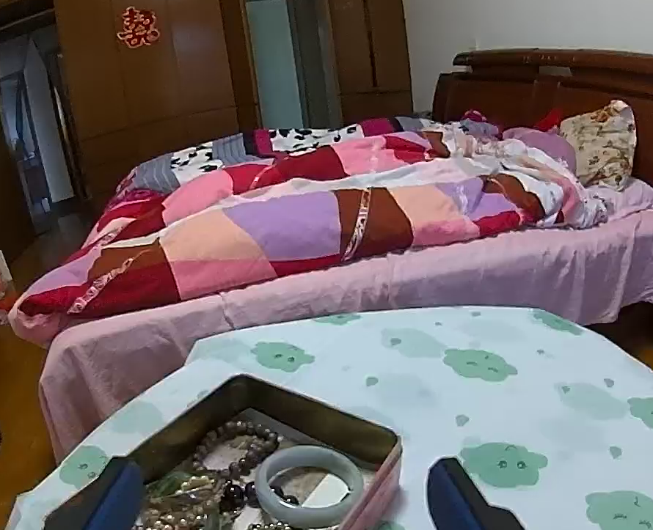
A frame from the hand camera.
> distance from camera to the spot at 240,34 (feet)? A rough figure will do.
9
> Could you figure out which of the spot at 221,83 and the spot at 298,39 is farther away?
spot at 298,39
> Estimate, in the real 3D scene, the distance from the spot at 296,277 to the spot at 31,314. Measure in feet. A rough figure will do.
2
